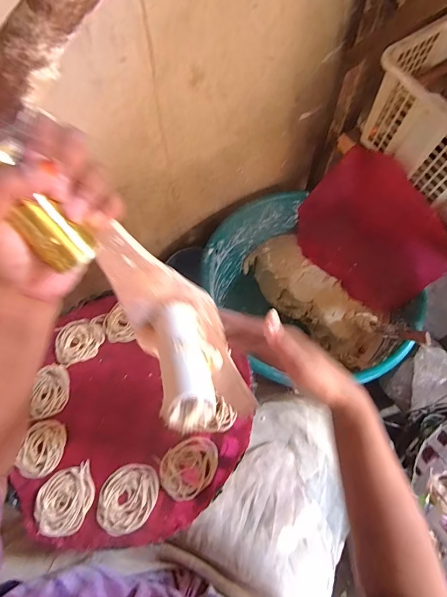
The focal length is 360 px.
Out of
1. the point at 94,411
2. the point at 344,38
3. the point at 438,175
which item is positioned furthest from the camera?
the point at 344,38

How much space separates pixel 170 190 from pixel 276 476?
0.54 m

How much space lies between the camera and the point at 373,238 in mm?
748

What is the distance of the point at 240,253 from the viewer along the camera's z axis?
877 millimetres

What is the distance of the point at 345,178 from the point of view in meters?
0.74

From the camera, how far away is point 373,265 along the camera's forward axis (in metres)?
0.77

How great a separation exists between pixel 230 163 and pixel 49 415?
55.0 centimetres

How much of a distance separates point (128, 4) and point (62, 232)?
36.3 cm

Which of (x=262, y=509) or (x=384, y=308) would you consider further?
(x=384, y=308)

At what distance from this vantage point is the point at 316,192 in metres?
0.81

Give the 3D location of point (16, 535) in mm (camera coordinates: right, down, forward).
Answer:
(-300, 344, 526)

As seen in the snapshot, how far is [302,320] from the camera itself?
84.3cm

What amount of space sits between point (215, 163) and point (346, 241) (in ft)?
1.09

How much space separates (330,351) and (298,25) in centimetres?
61.5

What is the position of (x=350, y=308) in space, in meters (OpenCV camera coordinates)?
(0.274, 0.022, 0.763)

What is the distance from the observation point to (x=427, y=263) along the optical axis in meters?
0.69

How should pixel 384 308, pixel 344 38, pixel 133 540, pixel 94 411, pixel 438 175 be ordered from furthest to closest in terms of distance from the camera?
pixel 384 308, pixel 344 38, pixel 438 175, pixel 94 411, pixel 133 540

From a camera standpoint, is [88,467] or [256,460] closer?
[88,467]

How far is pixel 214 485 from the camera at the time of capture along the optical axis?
464mm

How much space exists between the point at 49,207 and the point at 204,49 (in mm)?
437

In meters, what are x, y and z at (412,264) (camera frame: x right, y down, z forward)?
(0.383, -0.068, 0.716)

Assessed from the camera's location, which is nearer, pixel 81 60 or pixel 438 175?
pixel 81 60

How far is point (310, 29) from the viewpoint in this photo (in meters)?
0.58
